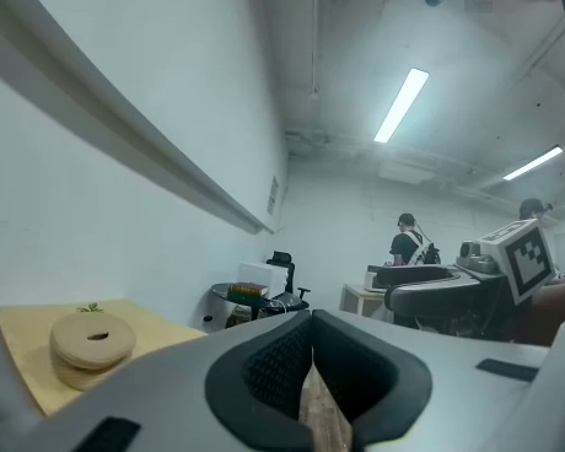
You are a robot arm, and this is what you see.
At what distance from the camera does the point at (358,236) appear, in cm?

326.0cm or so.

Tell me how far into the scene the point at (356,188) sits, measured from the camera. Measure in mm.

That's 3404mm.

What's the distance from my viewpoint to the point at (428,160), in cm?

It's roughly 265.8cm from the lens.

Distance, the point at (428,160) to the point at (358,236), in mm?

Roughly 1957mm in a straight line.

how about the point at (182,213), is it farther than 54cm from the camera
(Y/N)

Y.

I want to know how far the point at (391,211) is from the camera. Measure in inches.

Its depth is about 128.0in.

